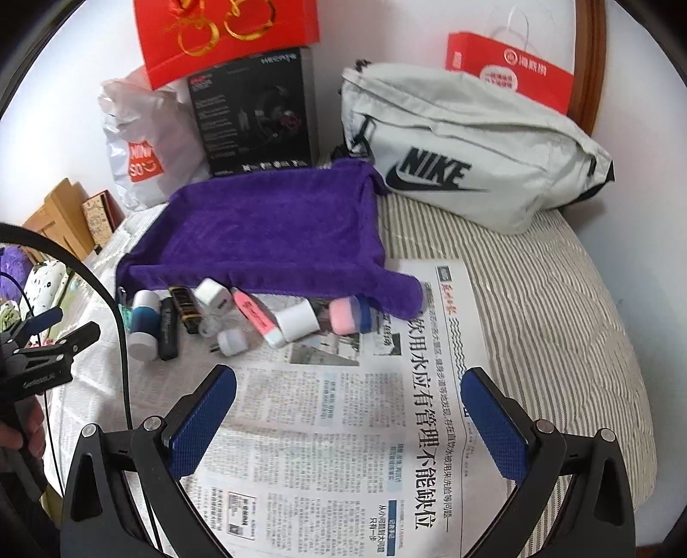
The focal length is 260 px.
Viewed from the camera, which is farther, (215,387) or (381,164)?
(381,164)

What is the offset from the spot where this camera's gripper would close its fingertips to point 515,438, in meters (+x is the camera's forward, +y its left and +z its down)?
(-0.069, -0.049, 0.008)

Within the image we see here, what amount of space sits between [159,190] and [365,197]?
403mm

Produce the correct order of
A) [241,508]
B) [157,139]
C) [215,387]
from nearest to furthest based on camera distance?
[215,387]
[241,508]
[157,139]

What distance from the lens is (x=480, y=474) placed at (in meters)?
0.15

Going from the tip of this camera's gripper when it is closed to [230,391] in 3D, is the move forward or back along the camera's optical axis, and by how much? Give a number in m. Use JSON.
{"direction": "back", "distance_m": 0.030}

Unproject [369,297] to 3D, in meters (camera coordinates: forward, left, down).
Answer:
(0.243, -0.018, 0.004)

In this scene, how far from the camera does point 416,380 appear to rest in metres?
0.20

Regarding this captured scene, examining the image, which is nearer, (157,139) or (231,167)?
(157,139)

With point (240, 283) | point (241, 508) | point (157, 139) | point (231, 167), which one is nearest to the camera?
point (241, 508)

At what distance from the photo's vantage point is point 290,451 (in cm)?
16.8

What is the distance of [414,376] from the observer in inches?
8.12

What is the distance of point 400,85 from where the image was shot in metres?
0.27

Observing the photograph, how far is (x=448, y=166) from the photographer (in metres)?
0.28

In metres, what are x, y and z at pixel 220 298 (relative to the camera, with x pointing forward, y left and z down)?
(0.244, 0.130, 0.005)

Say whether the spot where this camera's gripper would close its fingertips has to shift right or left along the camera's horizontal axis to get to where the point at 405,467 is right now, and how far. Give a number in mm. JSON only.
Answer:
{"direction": "right", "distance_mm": 40}

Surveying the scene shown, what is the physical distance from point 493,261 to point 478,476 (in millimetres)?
238

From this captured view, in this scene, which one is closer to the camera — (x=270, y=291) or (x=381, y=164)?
(x=270, y=291)

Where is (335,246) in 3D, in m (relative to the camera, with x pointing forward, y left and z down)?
(0.300, 0.016, -0.054)

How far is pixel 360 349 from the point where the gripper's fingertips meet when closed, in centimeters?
9.7

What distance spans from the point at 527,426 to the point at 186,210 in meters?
0.48

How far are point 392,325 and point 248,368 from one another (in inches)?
5.35

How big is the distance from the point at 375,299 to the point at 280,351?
0.322ft

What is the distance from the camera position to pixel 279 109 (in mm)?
346

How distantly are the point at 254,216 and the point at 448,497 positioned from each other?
0.39 meters

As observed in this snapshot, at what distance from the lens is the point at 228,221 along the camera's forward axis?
34.7 centimetres

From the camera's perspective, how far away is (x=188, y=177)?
0.41 m
